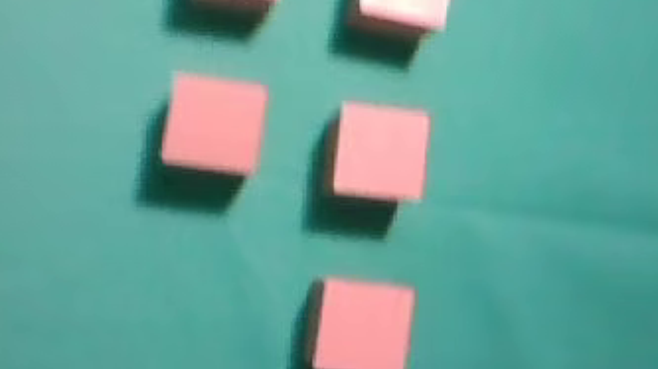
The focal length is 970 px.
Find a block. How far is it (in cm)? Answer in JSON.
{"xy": [362, 318], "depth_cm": 30.0}
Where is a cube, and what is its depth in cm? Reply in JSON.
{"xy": [212, 133], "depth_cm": 29.5}
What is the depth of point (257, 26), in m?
0.328
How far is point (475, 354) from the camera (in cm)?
33.4
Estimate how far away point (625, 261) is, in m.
0.344
